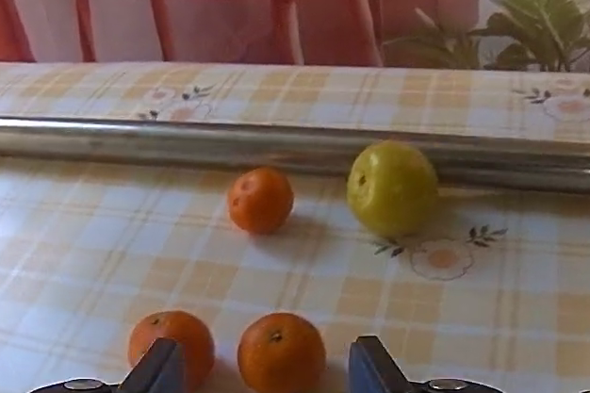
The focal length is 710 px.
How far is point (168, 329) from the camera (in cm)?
29.8
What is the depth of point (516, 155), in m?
0.362
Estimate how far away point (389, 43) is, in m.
0.820
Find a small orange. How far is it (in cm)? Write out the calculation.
Location: (280, 355)
Edges: (238, 370), (323, 342)
Size in pixels = √((323 - 238)² + (370 - 342)²) = 89 px
Real size ≈ 3.7 cm
Distance from the camera = focal length × real size / size in pixels = 710 × 3.7 / 89 = 29.5 cm
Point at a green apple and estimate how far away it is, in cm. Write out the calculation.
Location: (390, 186)
Edges: (392, 141), (392, 237)
Size in pixels = 237 - 141 = 96 px
Real size ≈ 4.8 cm
Distance from the camera = focal length × real size / size in pixels = 710 × 4.8 / 96 = 35.5 cm
